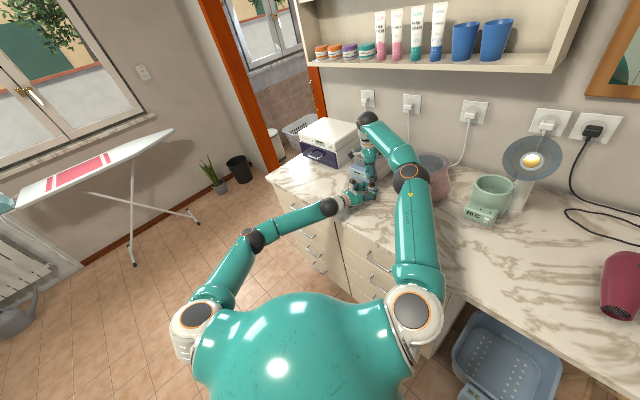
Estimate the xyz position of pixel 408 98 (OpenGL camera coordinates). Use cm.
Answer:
(38.5, 44.1, -104.7)

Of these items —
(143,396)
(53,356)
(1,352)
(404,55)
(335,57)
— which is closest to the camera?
(404,55)

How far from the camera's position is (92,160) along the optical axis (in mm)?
1938

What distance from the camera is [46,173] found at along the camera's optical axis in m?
1.932

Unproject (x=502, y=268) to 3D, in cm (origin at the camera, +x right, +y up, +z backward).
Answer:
(52.0, -19.5, -68.7)

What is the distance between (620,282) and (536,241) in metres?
0.193

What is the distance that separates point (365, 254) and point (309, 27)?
1.061 m

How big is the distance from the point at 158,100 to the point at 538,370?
10.686 ft

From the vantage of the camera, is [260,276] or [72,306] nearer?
[260,276]

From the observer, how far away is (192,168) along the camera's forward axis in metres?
2.676

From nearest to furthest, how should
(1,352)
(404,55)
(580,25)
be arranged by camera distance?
(580,25), (404,55), (1,352)

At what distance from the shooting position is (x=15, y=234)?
1.939 metres

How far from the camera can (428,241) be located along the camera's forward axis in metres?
0.500

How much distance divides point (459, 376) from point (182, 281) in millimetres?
1963

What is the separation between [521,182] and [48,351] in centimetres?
296.6

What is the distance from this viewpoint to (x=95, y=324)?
181.8 centimetres

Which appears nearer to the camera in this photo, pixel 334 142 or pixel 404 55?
pixel 404 55

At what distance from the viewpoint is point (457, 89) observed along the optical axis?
0.896m

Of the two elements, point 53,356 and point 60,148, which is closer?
point 53,356

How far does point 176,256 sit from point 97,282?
711 millimetres

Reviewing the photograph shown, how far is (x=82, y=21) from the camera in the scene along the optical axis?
1.791 meters

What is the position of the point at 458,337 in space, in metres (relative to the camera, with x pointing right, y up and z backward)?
(0.745, -0.739, -1.296)

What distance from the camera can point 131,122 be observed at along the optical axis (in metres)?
2.130
